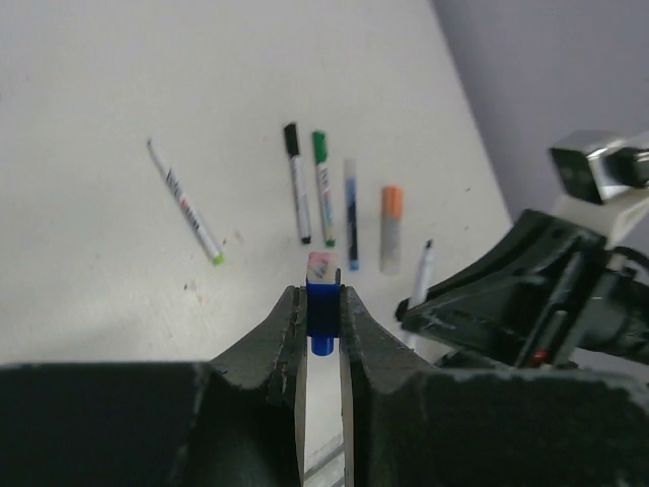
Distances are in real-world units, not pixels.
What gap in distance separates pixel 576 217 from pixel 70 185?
1.261 feet

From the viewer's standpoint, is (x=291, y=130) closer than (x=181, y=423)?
No

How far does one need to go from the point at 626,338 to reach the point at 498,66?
0.548 meters

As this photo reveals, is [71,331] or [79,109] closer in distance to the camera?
[71,331]

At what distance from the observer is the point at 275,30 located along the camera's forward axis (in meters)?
0.478

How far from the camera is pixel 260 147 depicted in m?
0.434

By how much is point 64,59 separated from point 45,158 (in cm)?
9.4

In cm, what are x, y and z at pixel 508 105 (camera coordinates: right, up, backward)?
(30.9, 24.0, -66.4)

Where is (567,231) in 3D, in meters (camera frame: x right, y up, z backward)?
(0.145, 0.009, -0.236)

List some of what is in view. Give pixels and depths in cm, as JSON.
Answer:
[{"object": "blue cap", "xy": [323, 309], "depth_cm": 13.6}]

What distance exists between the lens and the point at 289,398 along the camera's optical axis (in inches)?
2.90

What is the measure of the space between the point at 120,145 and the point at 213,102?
0.108 m

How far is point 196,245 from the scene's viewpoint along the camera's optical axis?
37.5 centimetres

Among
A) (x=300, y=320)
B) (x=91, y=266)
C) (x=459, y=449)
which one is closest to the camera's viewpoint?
(x=459, y=449)

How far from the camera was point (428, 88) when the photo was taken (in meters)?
0.626

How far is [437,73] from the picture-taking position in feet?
2.127

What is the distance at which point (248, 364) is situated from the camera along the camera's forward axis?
0.251 ft

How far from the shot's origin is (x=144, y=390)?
0.107ft
